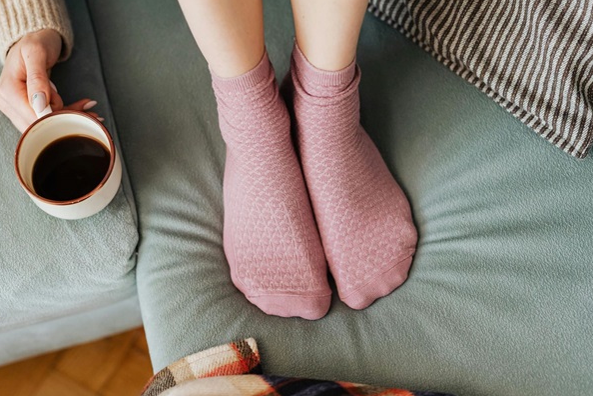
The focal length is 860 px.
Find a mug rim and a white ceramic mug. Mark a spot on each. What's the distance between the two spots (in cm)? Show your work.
Mug rim: at (79, 198), depth ≈ 70.1 cm
White ceramic mug: at (49, 136), depth ≈ 72.8 cm
Offset in the image plane ≈ 6.0 cm
Depth offset = 72.8 - 70.1 = 2.7 cm
Total distance = √(offset in the image plane² + depth offset²) = √(6.0² + 2.7²) = 6.6 cm
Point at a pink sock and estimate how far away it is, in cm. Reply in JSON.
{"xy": [268, 202], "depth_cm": 73.1}
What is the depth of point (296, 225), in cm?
73.7
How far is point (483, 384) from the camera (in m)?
0.689
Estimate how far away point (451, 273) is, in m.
0.726
